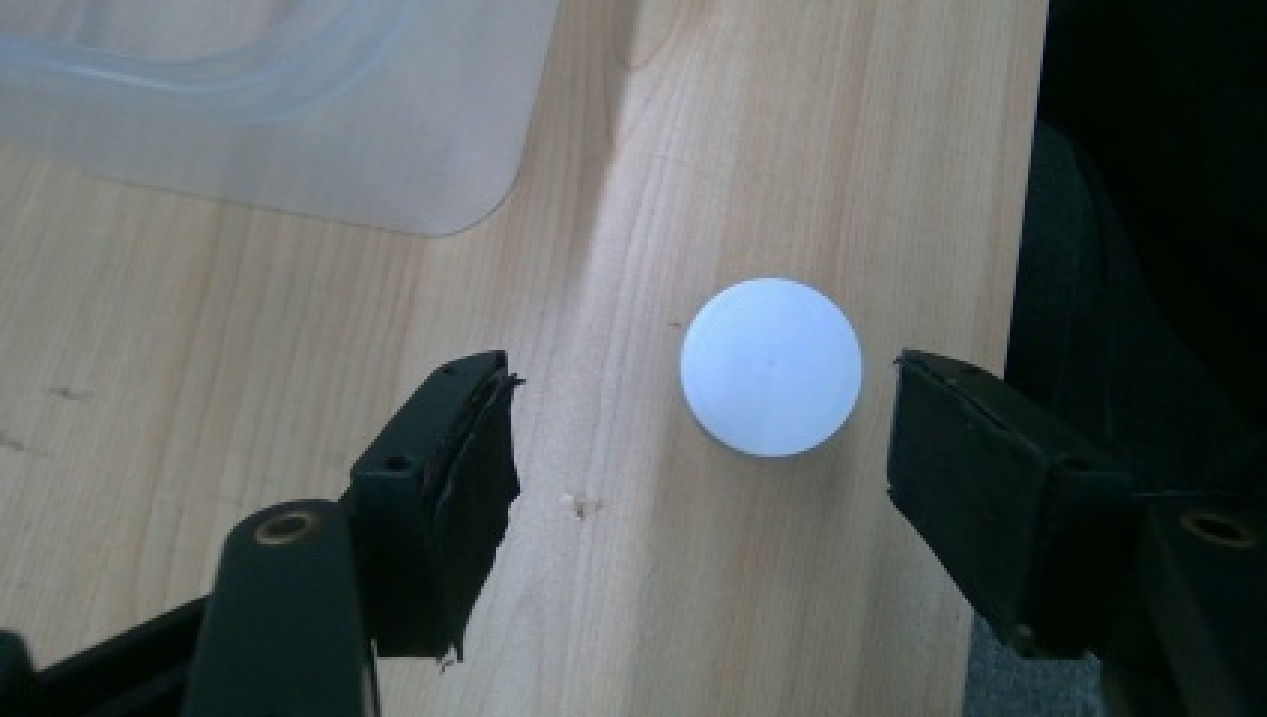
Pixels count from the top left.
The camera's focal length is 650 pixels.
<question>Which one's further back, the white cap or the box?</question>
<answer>white cap</answer>
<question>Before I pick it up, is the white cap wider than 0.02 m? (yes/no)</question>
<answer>Yes.</answer>
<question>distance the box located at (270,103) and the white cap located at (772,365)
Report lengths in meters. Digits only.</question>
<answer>0.112</answer>
